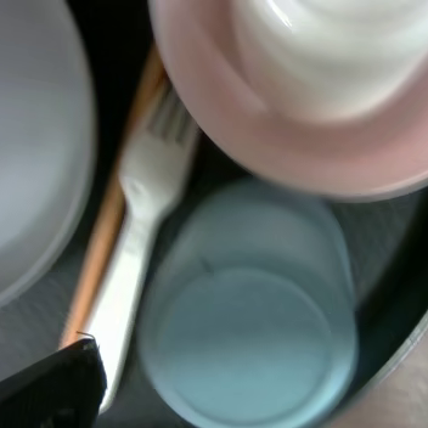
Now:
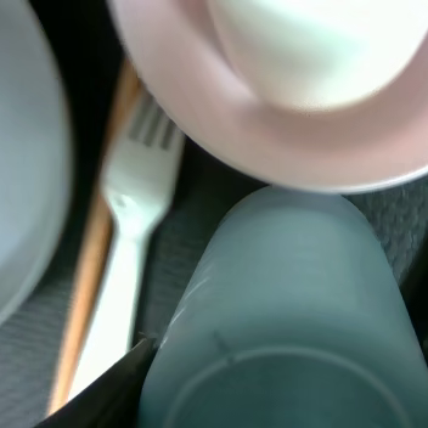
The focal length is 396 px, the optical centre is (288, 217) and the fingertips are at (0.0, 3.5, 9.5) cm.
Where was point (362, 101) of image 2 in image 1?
[359, 120]
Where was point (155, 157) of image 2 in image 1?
[169, 150]
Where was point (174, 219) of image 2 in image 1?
[181, 208]
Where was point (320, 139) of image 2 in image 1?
[321, 150]
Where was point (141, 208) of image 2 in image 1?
[153, 195]
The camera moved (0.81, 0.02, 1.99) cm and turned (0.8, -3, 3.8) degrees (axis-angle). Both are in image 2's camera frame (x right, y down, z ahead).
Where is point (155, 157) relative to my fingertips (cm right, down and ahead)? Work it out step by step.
Same point in image 1: (169, 150)
Lens distortion: small
With the camera's turn undone = (169, 150) rotated by (-0.8, 3, -3.8) degrees = (188, 164)
Parallax in x = 188 − 155 = 33 px
Pixels from centre = 188 − 288 = -100 px
Depth = (focal length × move right − pixels from centre × move ahead) / parallax = (396 × 0.81 − (-100) × 1.99) / 33 = (320.76 − (-199)) / 33 = 519.76 / 33 = 15.8 cm
Right of the camera = (x − centre x) × depth / focal length = (155 − 288) × 15.8 / 396 = -5.3 cm
Down from the camera = (y − centre y) × depth / focal length = (157 − 217) × 15.8 / 396 = -2.4 cm
From the fingertips = (right, down, depth) − fingertips = (-5.3, -2.4, 15.8) − (0.0, 3.5, 9.5) = (-5.3, -5.9, 6.3) cm
Between the fingers? no
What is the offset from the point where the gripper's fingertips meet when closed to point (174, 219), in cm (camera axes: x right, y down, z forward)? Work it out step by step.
Same point in image 1: (181, 208)
Lens distortion: small
With the camera's turn undone = (181, 208) rotated by (-0.8, 3, -3.8) degrees = (203, 220)
Parallax in x = 203 − 174 = 29 px
Pixels from centre = 203 − 288 = -85 px
Depth = (focal length × move right − pixels from centre × move ahead) / parallax = (396 × 0.81 − (-85) × 1.99) / 29 = (320.76 − (-169.15)) / 29 = 489.91 / 29 = 16.9 cm
Right of the camera = (x − centre x) × depth / focal length = (174 − 288) × 16.9 / 396 = -4.9 cm
Down from the camera = (y − centre y) × depth / focal length = (219 − 217) × 16.9 / 396 = 0.1 cm
From the fingertips = (right, down, depth) − fingertips = (-4.9, 0.1, 16.9) − (0.0, 3.5, 9.5) = (-4.9, -3.4, 7.4) cm
Between the fingers? no
